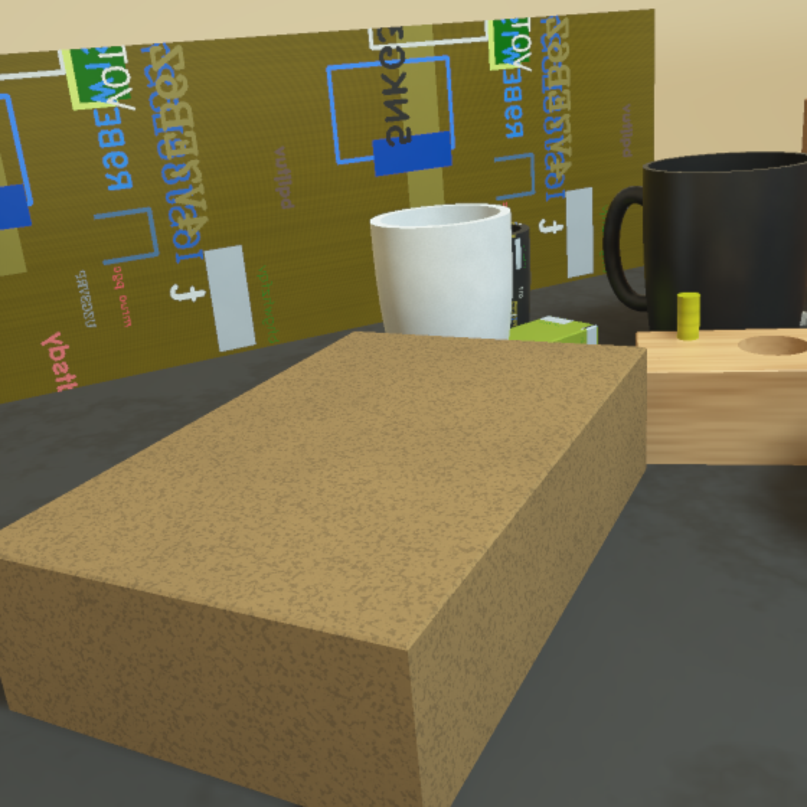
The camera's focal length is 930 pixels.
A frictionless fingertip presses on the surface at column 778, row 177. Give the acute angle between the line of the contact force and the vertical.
90 degrees
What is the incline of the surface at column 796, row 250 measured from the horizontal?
88 degrees
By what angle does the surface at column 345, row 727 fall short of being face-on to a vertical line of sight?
90 degrees
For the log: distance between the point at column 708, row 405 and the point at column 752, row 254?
11.8 cm
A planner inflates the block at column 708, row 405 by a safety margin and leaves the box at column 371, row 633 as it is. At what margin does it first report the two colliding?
0.6 cm
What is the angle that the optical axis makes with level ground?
20 degrees
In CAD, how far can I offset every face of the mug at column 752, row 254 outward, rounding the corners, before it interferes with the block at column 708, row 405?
5.0 cm
